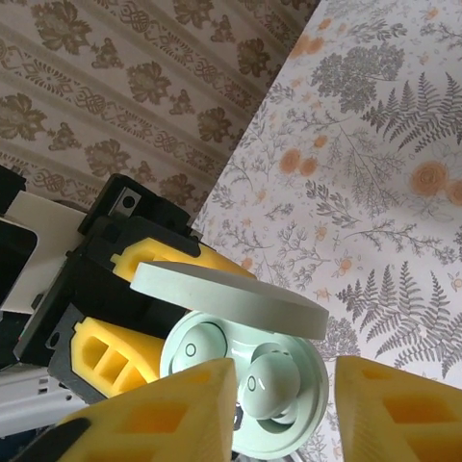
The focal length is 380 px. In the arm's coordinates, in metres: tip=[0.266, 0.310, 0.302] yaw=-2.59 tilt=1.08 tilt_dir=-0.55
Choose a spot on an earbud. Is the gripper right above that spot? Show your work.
Earbud: at (272, 380)
Going straight down, the gripper lands at: (324, 378)
Offset right in the picture ≈ -0.009 m
Offset up in the picture ≈ -0.001 m
Picture right, in the arm's axes = (cos(yaw), sin(yaw)) = (cos(-2.59), sin(-2.59)) = (-0.852, -0.524)
Picture up, in the arm's axes = (-sin(yaw), cos(yaw)) = (0.524, -0.852)
Move = offset right × picture right + offset up × picture up = -0.009 × (-0.852, -0.524) + (-0.001) × (0.524, -0.852) = (0.007, 0.006) m
Goal = tip + move = (0.266, 0.310) + (0.007, 0.006) = (0.273, 0.316) m
Length of the move = √(0.007² + 0.006²) = 0.009 m
Lined up (within 0.02 m)? 0.009 < 0.02, so yes
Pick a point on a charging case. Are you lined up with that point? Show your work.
Charging case: at (262, 318)
Going straight down, the gripper lands at: (324, 378)
Offset right in the picture ≈ 0.002 m
Offset up in the picture ≈ 0.011 m
Picture right, in the arm's axes = (cos(yaw), sin(yaw)) = (cos(-2.59), sin(-2.59)) = (-0.852, -0.524)
Picture up, in the arm's axes = (-sin(yaw), cos(yaw)) = (0.524, -0.852)
Move = offset right × picture right + offset up × picture up = 0.002 × (-0.852, -0.524) + 0.011 × (0.524, -0.852) = (0.004, -0.010) m
Goal = tip + move = (0.266, 0.310) + (0.004, -0.010) = (0.270, 0.300) m
Length of the move = √(0.004² + (-0.010)²) = 0.011 m
Lined up (within 0.02 m)? 0.011 < 0.02, so yes
